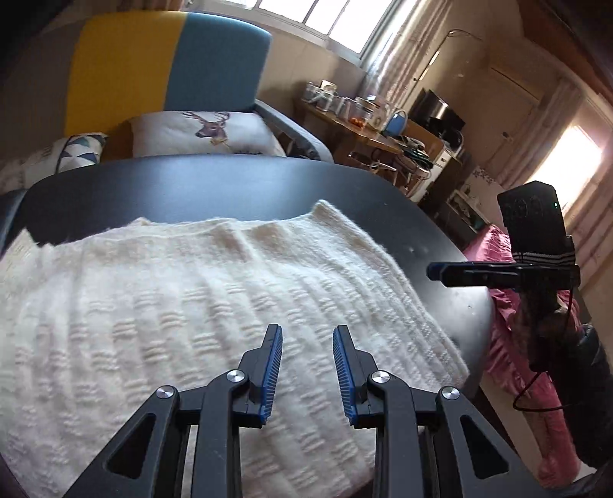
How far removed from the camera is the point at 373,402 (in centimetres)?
7.2

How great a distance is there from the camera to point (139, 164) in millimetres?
278

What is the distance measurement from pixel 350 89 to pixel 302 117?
1.474 ft

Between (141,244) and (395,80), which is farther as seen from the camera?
(395,80)

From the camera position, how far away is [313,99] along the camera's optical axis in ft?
3.434

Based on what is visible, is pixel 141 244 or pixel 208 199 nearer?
pixel 141 244

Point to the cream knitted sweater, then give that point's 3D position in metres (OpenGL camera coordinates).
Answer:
[199,307], at (-0.081, -0.029, -0.167)

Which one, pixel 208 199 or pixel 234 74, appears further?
pixel 234 74

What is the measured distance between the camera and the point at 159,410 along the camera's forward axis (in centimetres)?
5.6

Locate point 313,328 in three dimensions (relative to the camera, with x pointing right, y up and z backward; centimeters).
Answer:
(0.7, -4.9, -18.9)

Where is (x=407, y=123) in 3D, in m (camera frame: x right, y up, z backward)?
(0.915, 1.317, -1.703)

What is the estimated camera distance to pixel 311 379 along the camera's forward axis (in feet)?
0.527

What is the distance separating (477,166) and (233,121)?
2655 millimetres

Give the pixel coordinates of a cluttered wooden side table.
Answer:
(368, 130)

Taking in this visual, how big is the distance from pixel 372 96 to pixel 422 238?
4.019 feet

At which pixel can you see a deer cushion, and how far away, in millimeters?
(207, 132), 578 millimeters

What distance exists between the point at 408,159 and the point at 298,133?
1.119m

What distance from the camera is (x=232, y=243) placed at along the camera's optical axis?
0.737 feet

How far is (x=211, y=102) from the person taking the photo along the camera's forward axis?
660mm

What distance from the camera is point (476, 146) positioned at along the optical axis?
75.30 inches
